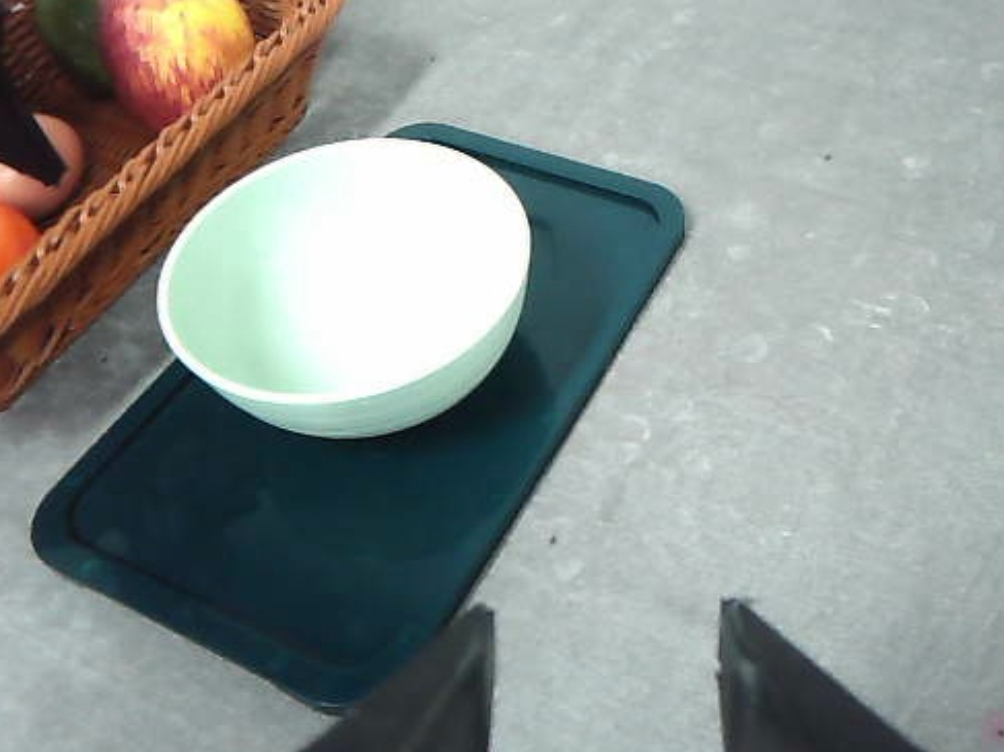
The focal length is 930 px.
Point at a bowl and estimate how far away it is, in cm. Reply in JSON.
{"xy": [345, 289], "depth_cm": 38.7}
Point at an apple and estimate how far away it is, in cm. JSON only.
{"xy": [176, 31], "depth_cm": 41.5}
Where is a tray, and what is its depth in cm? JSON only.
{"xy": [308, 557], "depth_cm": 33.6}
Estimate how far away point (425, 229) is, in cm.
37.9
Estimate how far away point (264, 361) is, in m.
0.36
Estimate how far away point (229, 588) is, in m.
0.33
